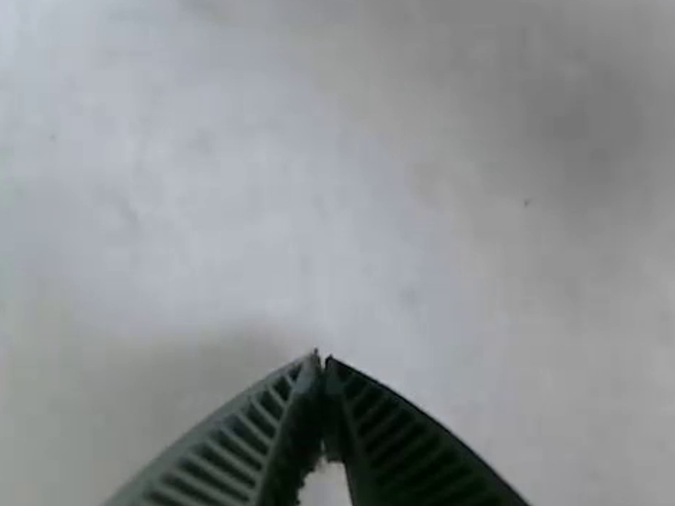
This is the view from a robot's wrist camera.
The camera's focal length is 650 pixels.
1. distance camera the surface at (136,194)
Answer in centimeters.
15.2 centimeters.
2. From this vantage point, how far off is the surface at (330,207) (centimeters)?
It's roughly 14.5 centimeters from the lens.
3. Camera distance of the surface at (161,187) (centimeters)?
It's 15.2 centimeters away.
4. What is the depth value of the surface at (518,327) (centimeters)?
I'd estimate 13.4 centimeters.
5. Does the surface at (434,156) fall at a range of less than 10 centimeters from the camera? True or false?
false
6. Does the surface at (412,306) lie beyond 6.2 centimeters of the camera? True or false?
true
